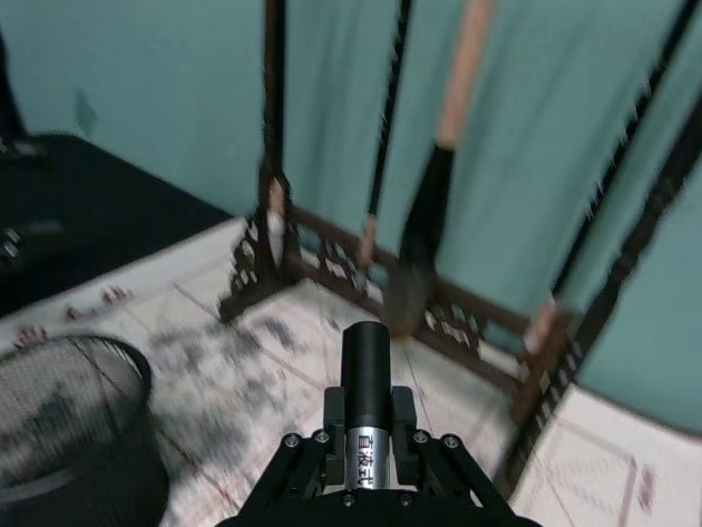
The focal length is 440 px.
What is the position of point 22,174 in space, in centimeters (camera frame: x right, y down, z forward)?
(-43.9, -11.9, 57.7)

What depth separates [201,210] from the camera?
1.778 ft

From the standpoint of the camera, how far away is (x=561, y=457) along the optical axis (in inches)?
12.05

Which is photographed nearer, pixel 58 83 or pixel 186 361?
pixel 186 361

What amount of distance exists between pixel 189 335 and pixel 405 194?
0.225 m

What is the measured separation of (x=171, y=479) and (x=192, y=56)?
0.437 m

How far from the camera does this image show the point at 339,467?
0.141 meters

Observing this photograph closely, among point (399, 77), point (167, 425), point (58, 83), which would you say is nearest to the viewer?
point (399, 77)

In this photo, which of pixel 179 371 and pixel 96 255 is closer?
pixel 179 371

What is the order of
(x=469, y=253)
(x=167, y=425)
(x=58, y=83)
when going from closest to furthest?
1. (x=167, y=425)
2. (x=469, y=253)
3. (x=58, y=83)

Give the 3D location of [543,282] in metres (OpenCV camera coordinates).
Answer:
(0.156, 0.015, 0.357)

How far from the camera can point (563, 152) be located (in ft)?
1.023

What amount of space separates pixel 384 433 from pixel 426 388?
0.661ft

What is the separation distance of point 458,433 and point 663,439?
153 mm

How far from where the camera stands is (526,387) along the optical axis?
0.268 m

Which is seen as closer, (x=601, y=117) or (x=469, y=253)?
(x=601, y=117)

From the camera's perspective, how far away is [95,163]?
0.625 meters

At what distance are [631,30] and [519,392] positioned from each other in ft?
0.760

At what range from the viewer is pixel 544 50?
0.295 m

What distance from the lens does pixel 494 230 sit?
14.37 inches

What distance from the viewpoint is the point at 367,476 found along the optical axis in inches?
5.74

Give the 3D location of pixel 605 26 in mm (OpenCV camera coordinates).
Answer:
(158, -148, 271)

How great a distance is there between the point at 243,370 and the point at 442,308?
0.162 m
